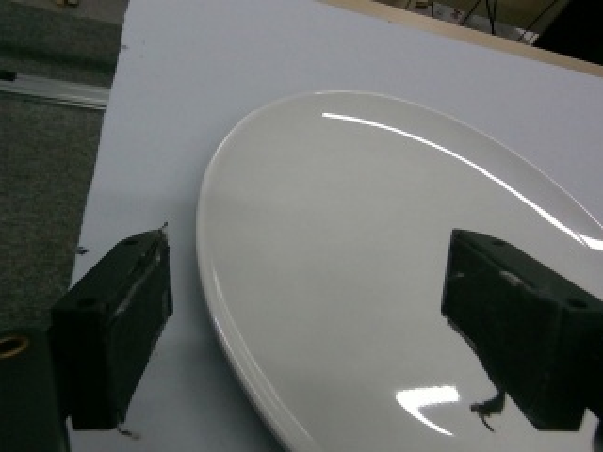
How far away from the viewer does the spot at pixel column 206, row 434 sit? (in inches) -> 4.2 in
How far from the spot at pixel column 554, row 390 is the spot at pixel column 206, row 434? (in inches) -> 3.2 in
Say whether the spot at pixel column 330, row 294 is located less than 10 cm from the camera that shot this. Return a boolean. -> false
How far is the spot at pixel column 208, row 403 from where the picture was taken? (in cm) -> 11.1 cm
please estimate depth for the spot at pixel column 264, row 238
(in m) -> 0.152 m
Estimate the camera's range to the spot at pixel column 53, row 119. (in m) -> 0.980 m
